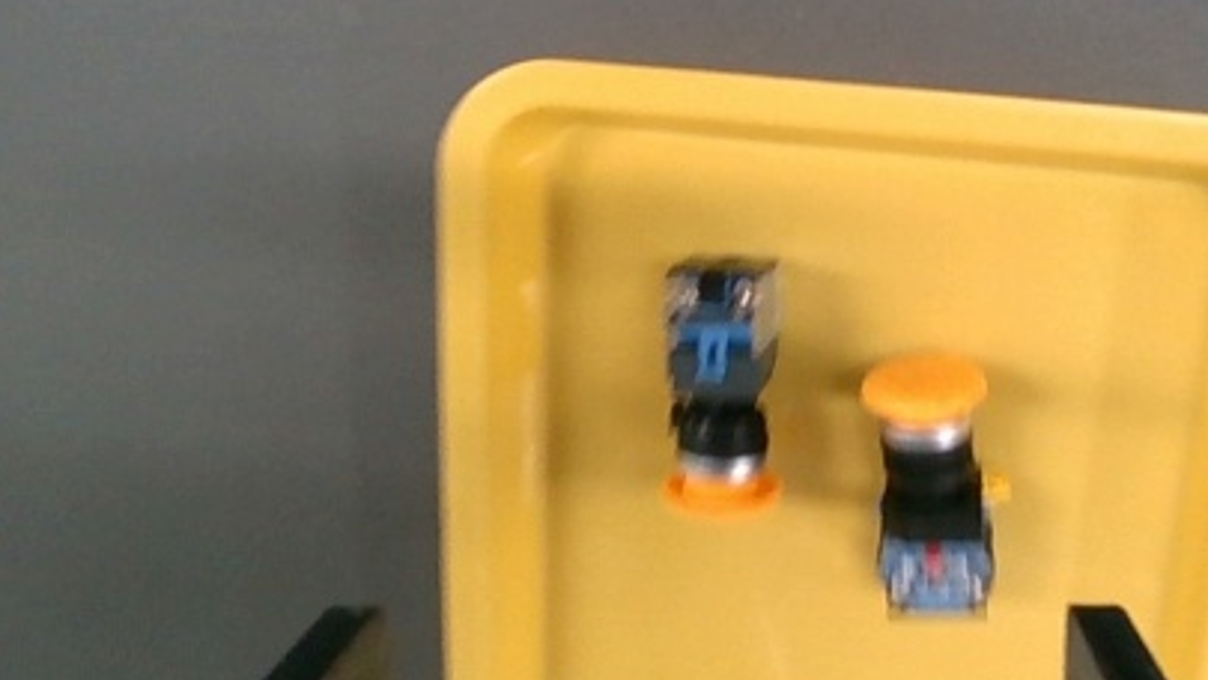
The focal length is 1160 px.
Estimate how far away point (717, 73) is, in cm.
37.3
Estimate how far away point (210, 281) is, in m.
0.422
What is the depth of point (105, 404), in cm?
44.1
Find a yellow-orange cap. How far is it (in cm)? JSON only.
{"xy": [923, 392], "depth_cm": 35.5}
